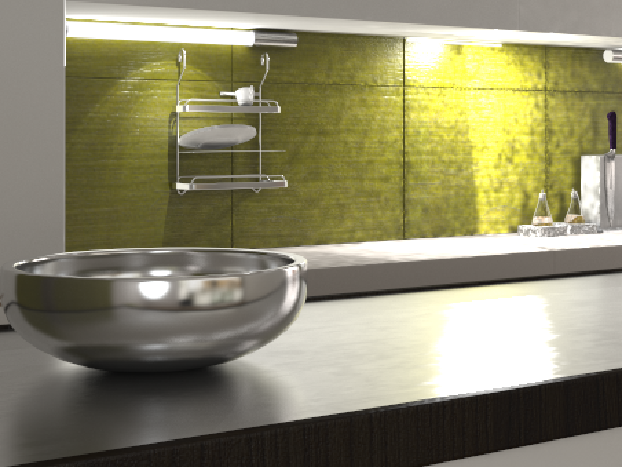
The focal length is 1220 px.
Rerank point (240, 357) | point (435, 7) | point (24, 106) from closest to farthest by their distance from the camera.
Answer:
point (240, 357)
point (24, 106)
point (435, 7)

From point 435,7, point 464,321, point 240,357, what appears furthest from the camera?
point 435,7

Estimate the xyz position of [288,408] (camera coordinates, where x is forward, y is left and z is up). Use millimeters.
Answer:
(1075, 19, -150)

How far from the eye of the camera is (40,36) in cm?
225

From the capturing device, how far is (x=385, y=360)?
1294mm

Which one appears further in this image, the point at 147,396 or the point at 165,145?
the point at 165,145

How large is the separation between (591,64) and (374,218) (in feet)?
2.99

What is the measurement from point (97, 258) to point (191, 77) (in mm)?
1577

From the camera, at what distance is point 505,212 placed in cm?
348

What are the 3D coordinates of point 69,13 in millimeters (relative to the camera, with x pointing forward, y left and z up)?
(2652, 521, 477)

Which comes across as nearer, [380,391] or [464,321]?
[380,391]

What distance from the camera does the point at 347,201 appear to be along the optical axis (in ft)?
10.5

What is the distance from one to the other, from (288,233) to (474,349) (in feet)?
5.81

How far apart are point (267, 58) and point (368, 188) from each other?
1.53ft

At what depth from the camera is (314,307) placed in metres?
1.69

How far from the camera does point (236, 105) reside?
300 cm

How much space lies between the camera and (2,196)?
2.24 meters

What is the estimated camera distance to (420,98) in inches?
130

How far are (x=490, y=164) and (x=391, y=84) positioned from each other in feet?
1.34

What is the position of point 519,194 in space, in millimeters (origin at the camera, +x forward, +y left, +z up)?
(3506, -603, 110)

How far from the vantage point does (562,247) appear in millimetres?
3044

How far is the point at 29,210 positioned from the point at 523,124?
1.69m

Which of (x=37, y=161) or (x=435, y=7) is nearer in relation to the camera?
(x=37, y=161)
